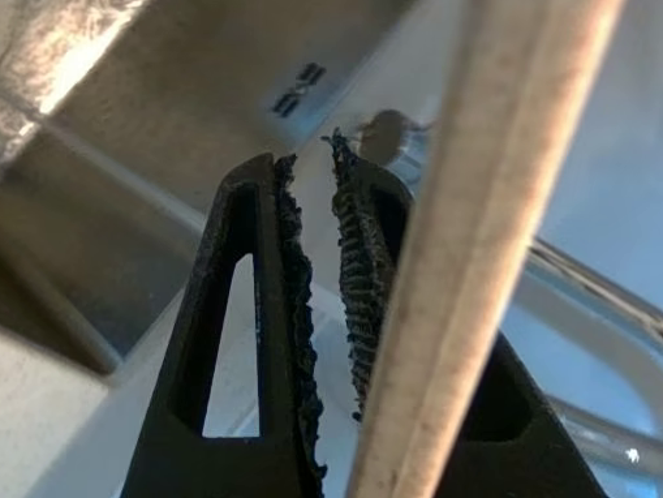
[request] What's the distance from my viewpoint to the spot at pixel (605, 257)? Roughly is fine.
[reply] 25 in
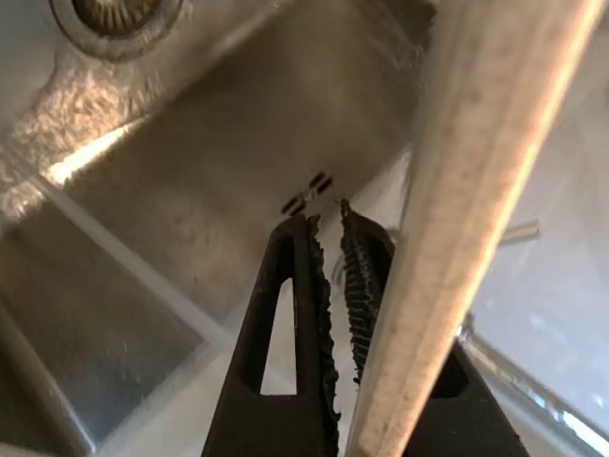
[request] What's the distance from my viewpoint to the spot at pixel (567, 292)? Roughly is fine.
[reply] 19 in
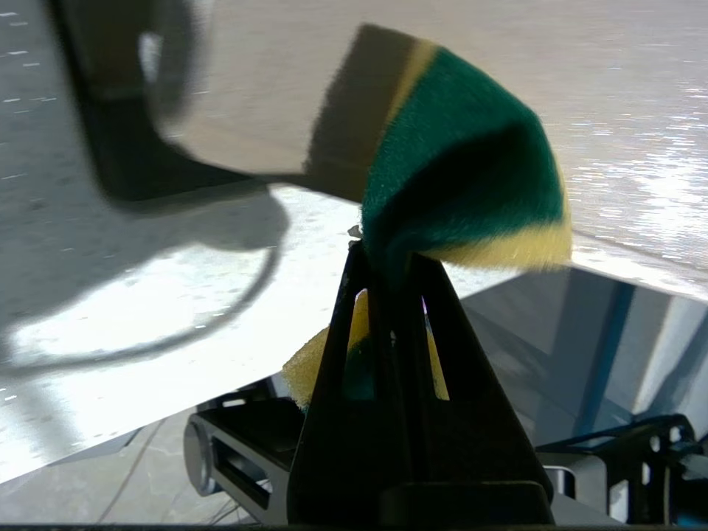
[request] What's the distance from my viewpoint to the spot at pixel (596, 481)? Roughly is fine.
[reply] 18 in
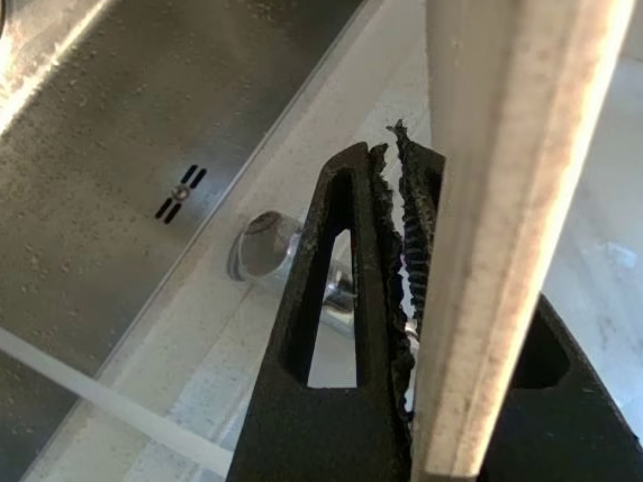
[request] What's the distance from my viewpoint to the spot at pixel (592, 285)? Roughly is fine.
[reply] 22 in
